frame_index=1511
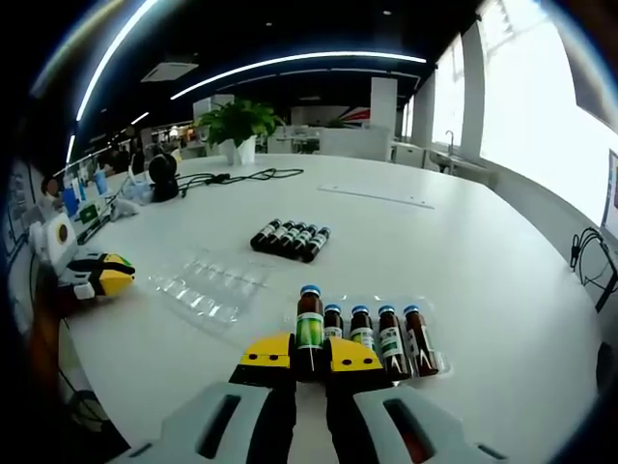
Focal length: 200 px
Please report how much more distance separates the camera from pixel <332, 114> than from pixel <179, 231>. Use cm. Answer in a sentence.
It's 498.8cm farther away.
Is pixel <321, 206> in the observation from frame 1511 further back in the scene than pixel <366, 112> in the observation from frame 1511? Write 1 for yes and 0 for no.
0
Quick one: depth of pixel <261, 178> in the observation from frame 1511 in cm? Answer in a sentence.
Pixel <261, 178> in the observation from frame 1511 sits about 60.9cm away.
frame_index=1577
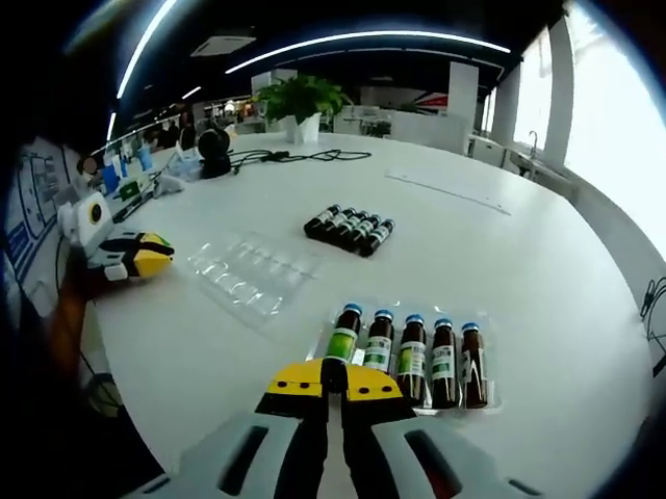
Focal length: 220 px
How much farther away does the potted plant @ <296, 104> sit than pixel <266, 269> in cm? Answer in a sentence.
My estimate is 44.6cm.
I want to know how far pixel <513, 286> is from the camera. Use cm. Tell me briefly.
Roughly 20.7cm.
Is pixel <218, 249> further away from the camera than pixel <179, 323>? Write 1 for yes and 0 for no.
1
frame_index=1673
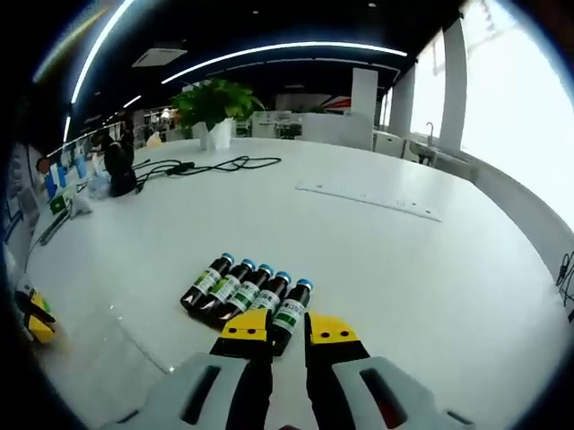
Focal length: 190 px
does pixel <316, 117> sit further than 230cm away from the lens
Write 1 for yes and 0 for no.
0
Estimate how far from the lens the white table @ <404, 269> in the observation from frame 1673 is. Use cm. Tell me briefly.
19.0cm or so.
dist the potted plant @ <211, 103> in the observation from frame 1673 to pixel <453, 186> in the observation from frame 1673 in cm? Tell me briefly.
Close to 95.1cm.
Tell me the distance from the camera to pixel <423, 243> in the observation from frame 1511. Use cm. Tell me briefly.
30.0cm from the camera.
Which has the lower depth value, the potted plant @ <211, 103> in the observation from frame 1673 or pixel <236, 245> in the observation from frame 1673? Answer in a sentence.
I'd say pixel <236, 245> in the observation from frame 1673.
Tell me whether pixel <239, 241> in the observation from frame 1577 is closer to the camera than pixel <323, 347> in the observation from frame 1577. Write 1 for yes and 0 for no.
0
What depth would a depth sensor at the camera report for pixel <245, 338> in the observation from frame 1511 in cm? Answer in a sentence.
Pixel <245, 338> in the observation from frame 1511 sits about 15.7cm away.
